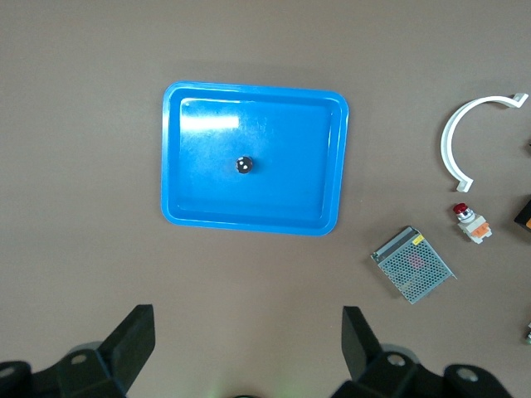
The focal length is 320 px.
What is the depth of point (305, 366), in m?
0.696
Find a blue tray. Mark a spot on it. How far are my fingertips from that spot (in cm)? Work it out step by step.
Where the fingertips would meet: pixel (247, 324), depth ≈ 16.4 cm
Blue tray: pixel (286, 132), depth ≈ 60.7 cm
Ahead = object depth − fingertip depth = 60.7 − 16.4 = 44.3 cm
Right of the fingertips ≈ 4.5 cm
Down from the fingertips ≈ -19.5 cm
Distance = √(ahead² + right² + down²) = √(44.3² + 4.5² + (-19.5)²) = 48.6 cm
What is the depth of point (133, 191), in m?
0.635
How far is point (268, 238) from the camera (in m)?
0.646
